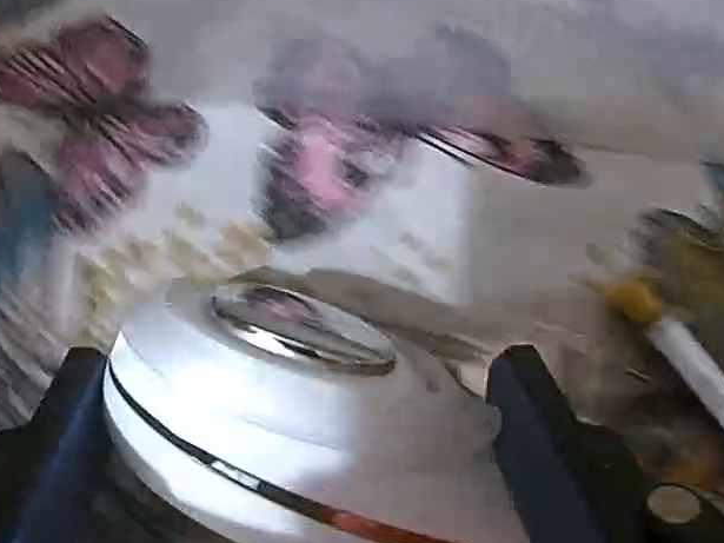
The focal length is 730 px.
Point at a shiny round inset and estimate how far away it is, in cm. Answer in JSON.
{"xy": [267, 318], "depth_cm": 10.9}
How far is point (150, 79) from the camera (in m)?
0.164
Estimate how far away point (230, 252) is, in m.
0.146
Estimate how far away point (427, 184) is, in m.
0.162
